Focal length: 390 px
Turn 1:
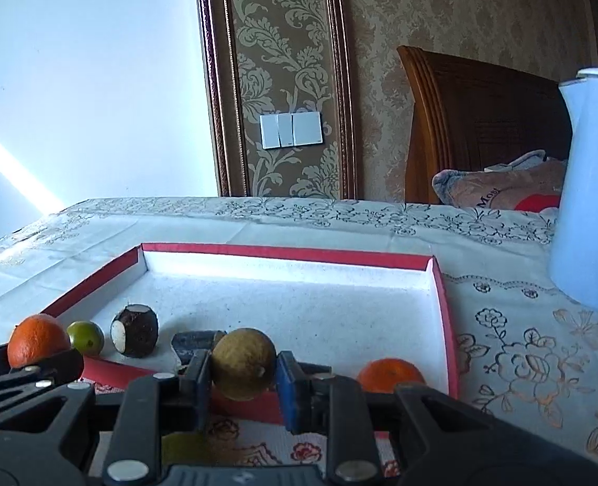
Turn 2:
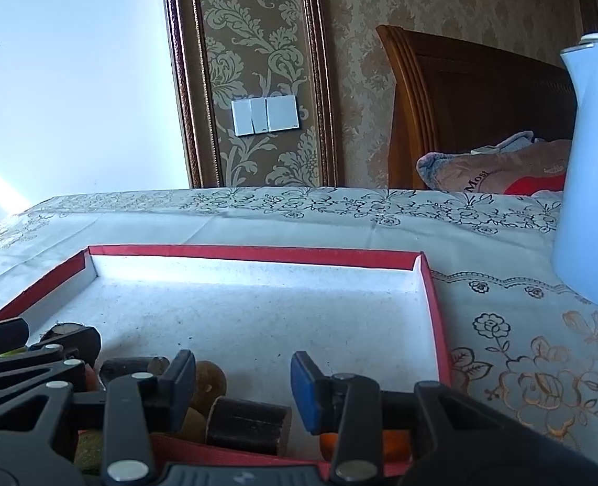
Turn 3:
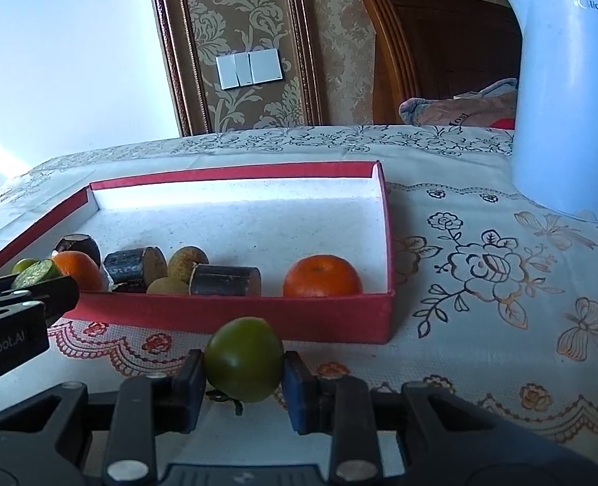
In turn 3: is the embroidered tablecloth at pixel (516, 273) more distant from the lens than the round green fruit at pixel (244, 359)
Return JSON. {"value": true}
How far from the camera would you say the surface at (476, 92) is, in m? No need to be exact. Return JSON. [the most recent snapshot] {"value_m": 1.26}
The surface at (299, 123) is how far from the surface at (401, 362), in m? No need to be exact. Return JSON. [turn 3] {"value_m": 1.00}
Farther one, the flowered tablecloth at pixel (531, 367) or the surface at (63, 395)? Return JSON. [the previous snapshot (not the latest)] {"value": "flowered tablecloth at pixel (531, 367)"}
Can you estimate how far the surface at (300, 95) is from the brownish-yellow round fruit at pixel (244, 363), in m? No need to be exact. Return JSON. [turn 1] {"value_m": 0.99}
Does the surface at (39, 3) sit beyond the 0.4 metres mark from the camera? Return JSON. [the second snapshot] {"value": true}
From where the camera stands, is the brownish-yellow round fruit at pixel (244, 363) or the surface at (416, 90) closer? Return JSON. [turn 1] {"value": "brownish-yellow round fruit at pixel (244, 363)"}
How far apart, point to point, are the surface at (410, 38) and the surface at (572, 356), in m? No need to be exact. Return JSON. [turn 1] {"value_m": 1.22}
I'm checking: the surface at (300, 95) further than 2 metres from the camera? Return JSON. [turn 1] {"value": false}
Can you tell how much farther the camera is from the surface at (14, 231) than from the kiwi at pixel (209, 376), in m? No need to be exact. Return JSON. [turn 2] {"value_m": 0.35}
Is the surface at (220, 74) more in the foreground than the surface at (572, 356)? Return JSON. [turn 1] {"value": false}
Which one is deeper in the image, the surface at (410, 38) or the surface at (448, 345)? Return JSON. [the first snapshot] {"value": "surface at (410, 38)"}
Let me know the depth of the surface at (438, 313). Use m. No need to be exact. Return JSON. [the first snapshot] {"value_m": 0.29}
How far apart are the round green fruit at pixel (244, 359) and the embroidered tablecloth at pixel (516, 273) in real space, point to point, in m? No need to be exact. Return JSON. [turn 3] {"value_m": 0.21}
